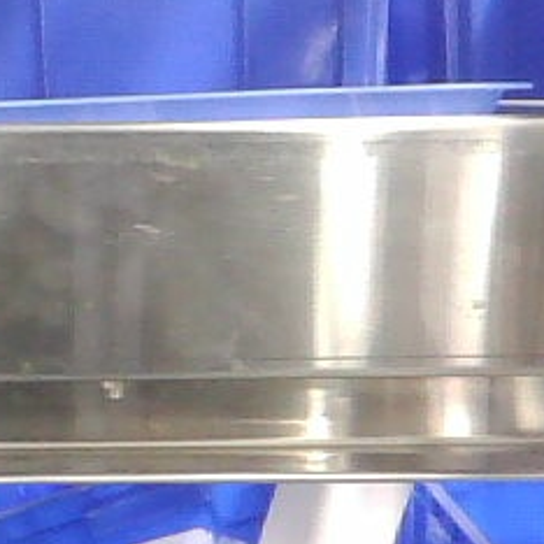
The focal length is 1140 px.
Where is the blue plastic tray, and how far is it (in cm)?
(373, 96), 53.7 cm
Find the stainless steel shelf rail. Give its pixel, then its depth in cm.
(84, 296), 31.2 cm
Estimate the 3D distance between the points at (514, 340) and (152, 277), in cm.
10.1
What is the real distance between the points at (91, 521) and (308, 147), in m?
0.671
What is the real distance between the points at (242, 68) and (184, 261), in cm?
52.3
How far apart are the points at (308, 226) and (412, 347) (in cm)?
4.4
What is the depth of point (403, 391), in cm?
34.8
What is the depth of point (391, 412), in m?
0.348
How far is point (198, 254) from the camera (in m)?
0.308
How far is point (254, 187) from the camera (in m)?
0.303
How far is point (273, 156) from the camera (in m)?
0.300
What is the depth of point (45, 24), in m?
0.776
